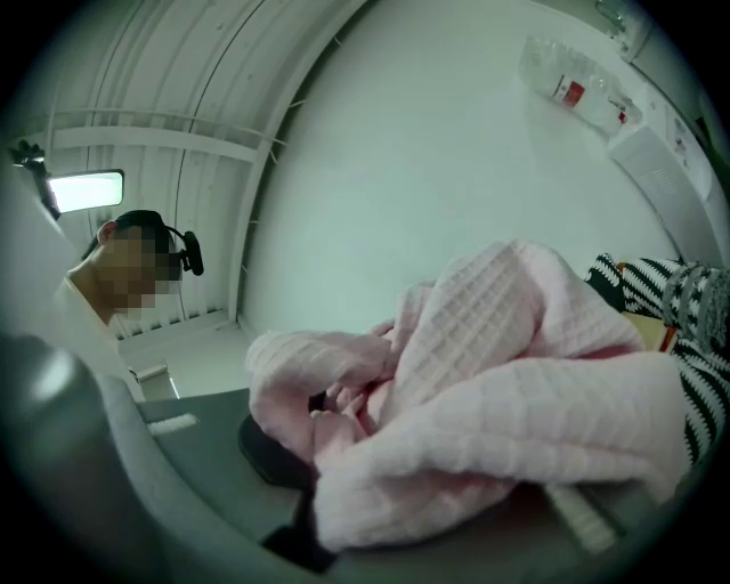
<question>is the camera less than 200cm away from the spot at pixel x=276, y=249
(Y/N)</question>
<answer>Y</answer>
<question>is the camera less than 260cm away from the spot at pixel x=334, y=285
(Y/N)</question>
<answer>Y</answer>
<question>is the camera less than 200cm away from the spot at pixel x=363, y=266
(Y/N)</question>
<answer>Y</answer>
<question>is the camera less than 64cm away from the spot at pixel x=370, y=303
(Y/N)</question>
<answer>N</answer>
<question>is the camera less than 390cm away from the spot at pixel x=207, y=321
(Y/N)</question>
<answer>Y</answer>
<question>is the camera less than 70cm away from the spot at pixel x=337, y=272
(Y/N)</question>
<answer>N</answer>
